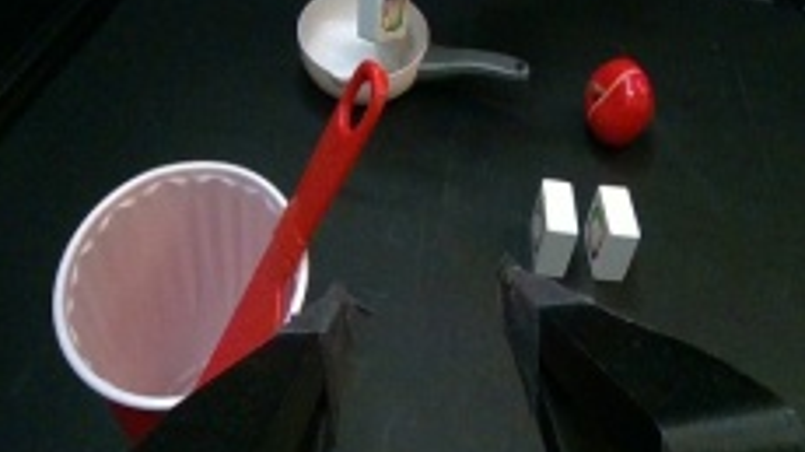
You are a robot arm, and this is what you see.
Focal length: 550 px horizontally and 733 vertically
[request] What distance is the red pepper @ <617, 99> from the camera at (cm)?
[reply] 45.6 centimetres.
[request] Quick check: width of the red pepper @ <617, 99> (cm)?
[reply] 5.3 centimetres.
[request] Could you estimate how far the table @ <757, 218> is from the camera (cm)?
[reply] 45.0 centimetres.
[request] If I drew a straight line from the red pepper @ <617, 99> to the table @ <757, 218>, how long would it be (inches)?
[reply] 5.4 inches.
